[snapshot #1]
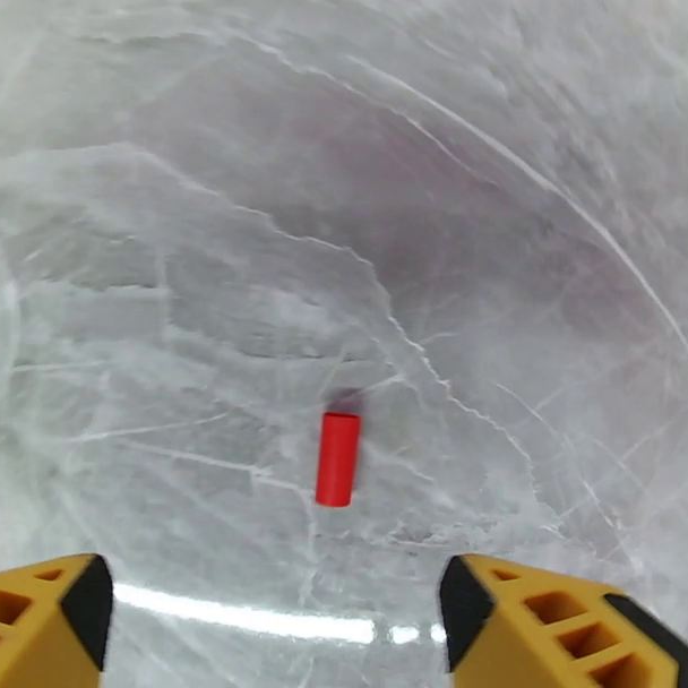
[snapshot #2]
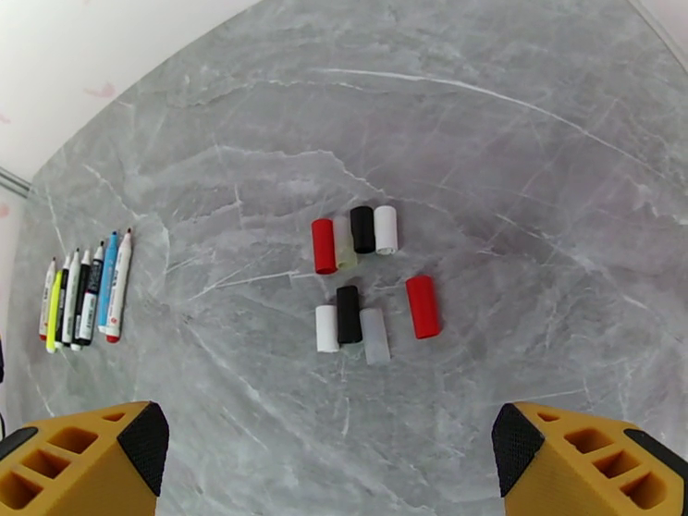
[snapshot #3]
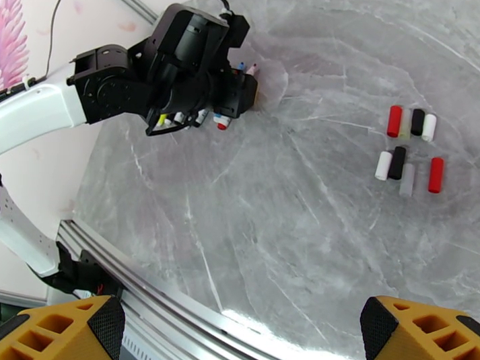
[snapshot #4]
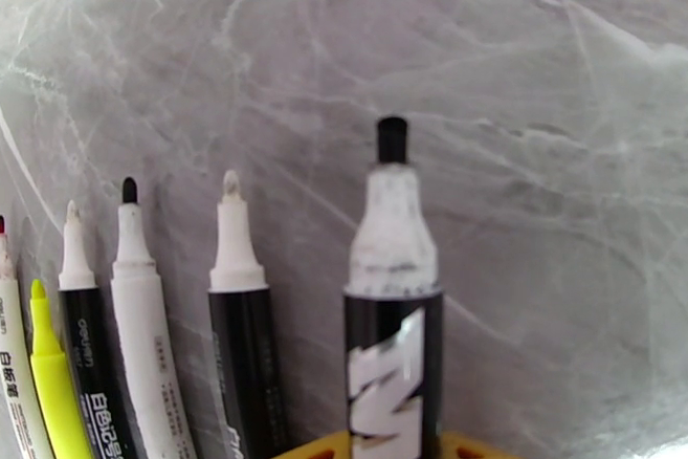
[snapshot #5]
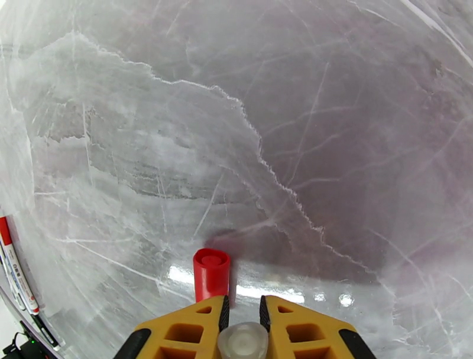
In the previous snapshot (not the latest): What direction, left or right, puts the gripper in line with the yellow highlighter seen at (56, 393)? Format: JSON {"answer": "left"}
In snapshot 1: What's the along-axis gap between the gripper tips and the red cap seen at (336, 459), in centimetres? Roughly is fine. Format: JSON {"answer_cm": 9}
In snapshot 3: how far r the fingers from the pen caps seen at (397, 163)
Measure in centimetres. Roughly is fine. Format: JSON {"answer_cm": 28}
